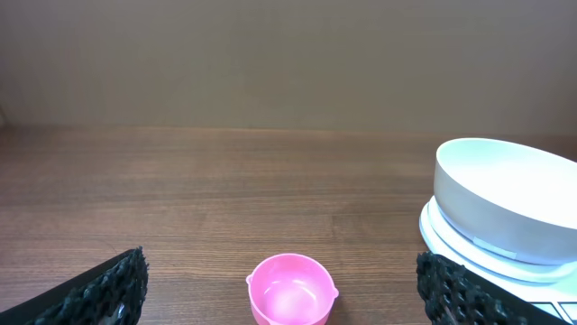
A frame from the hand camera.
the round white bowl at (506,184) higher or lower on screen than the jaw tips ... higher
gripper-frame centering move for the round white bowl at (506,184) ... right by 27 centimeters / down by 11 centimeters
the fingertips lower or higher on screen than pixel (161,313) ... higher
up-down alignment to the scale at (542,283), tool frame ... down by 15 centimeters
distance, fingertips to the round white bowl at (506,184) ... 39 centimeters
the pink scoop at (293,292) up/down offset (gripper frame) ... down by 16 centimeters
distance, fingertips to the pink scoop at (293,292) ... 21 centimeters
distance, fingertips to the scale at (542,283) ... 31 centimeters
